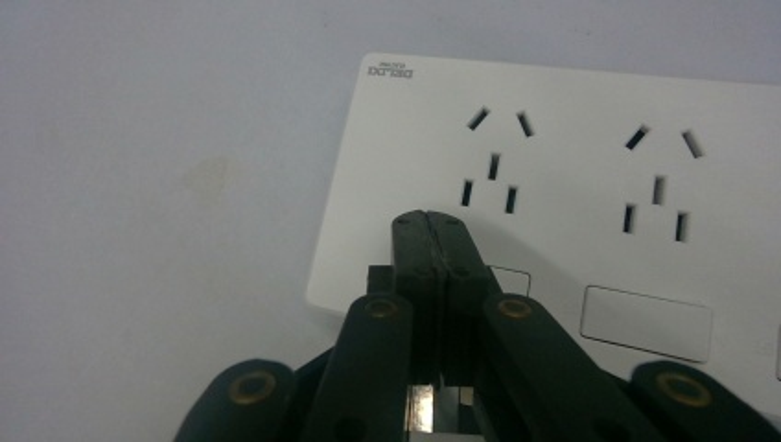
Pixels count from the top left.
What's the z-distance of the rocker switch from the camera in inches?
4.1

From this vantage point, how far off is the strip in inches?
4.5

Tell me if the rocker switch would slide into a 1 in opening without touching the sides. Write 1 for yes and 0 for no.
1

